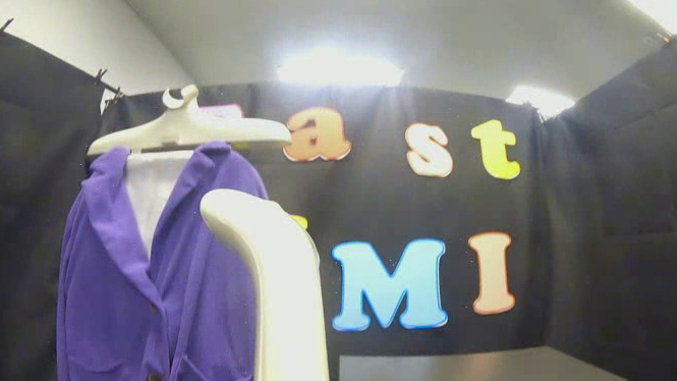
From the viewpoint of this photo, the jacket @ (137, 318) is 35.7 cm away.
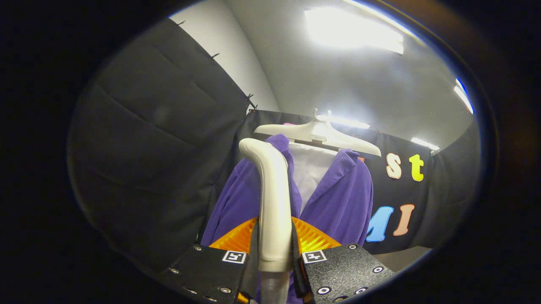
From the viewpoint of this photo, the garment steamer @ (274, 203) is 12.4 cm away.
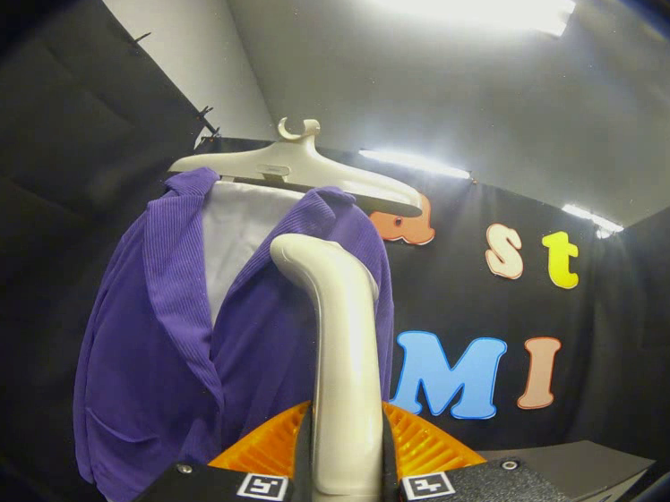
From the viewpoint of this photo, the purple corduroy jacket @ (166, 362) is 22.9 cm away.
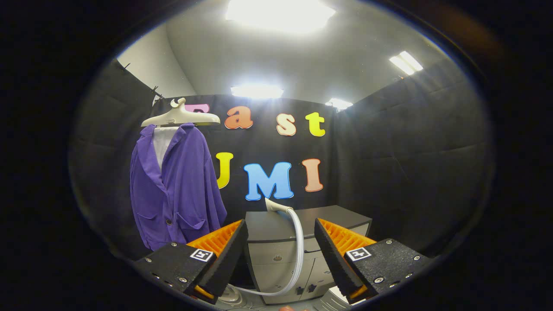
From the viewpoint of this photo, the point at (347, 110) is 109.9 cm away.
